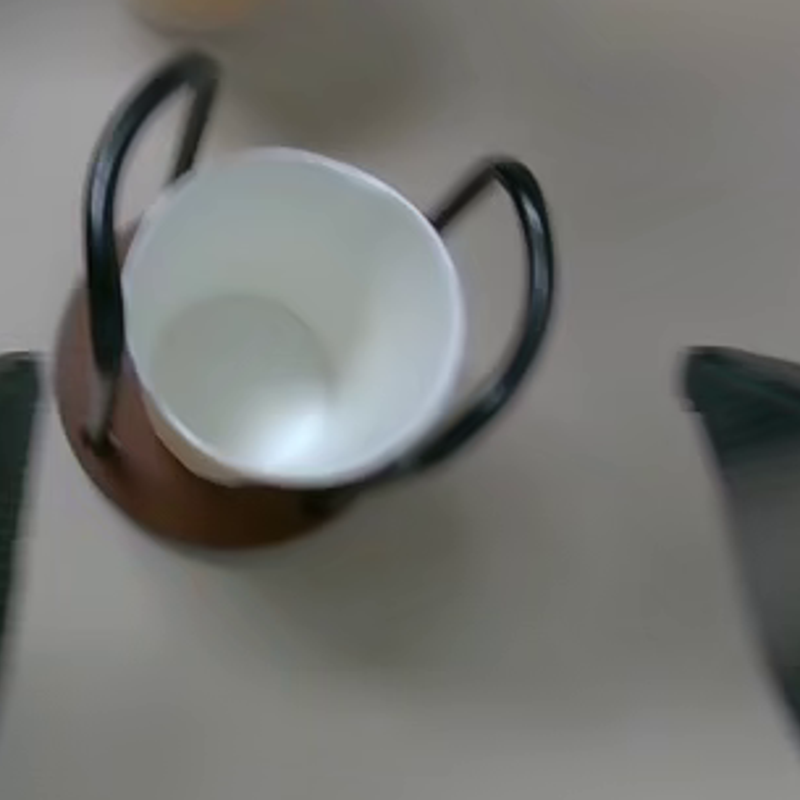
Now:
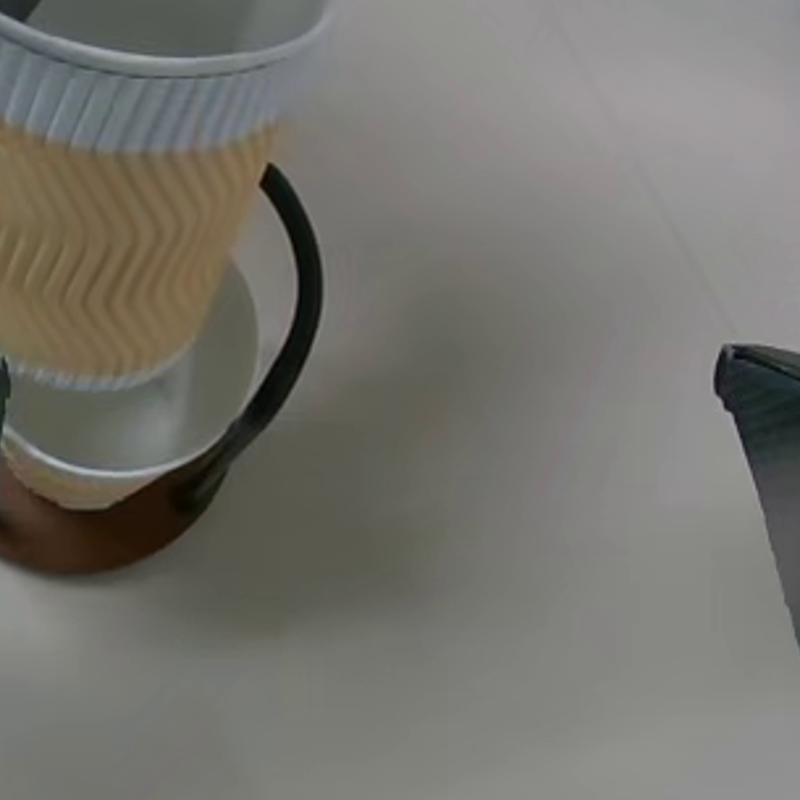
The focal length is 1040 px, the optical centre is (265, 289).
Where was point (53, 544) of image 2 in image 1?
[169, 501]
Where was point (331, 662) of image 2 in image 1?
[427, 728]
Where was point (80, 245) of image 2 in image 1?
moved
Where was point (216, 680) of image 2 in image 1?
[298, 704]
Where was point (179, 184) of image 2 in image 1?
moved
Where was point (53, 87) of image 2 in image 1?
moved
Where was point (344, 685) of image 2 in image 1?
[434, 758]
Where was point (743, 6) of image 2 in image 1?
out of view
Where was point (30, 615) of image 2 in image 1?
[127, 567]
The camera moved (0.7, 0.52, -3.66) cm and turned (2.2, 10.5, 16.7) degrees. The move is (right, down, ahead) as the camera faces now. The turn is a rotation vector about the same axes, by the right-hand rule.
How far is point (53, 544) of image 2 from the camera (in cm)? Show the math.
Match in image 1: (169, 501)
Lens distortion: small
Without the rotation = (169, 501) rotated by (-2.2, -10.5, -16.7) degrees = (47, 597)
Shift in y = 597 − 544 = 53 px
Pixels from centre = 597 − 289 = 308 px
Depth = (focal length × move down − pixels from centre × move ahead) ÷ shift = (1040 × 0.52 − 308 × (-3.66)) ÷ 53 = (540.8 − (-1127.28)) ÷ 53 = 1668.08 ÷ 53 = 31.5 cm
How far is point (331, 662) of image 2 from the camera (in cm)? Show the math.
Match in image 1: (427, 728)
Lens distortion: small
Without the rotation = (427, 728) rotated by (-2.2, -10.5, -16.7) degrees = (363, 727)
Shift in y = 727 − 662 = 65 px
Pixels from centre = 727 − 289 = 438 px
Depth = (focal length × move down − pixels from centre × move ahead) ÷ shift = (1040 × 0.52 − 438 × (-3.66)) ÷ 65 = (540.8 − (-1603.08)) ÷ 65 = 2143.88 ÷ 65 = 33.0 cm
